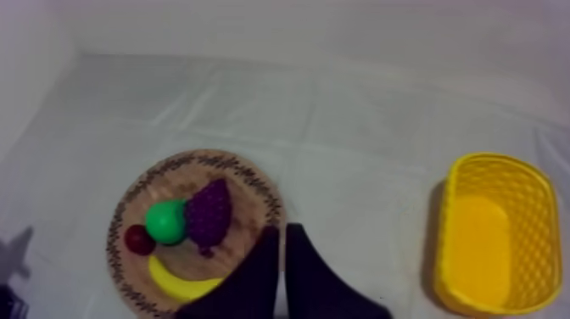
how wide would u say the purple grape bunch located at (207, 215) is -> 0.065 m, roughly.
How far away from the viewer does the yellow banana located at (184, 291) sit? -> Depth: 0.423 m.
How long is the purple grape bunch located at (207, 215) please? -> Probably 0.107 m.
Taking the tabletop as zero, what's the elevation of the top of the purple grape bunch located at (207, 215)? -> Its top is 0.052 m up.
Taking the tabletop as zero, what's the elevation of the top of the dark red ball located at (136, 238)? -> It reaches 0.041 m.
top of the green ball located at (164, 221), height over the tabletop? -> Its top is 0.054 m up.
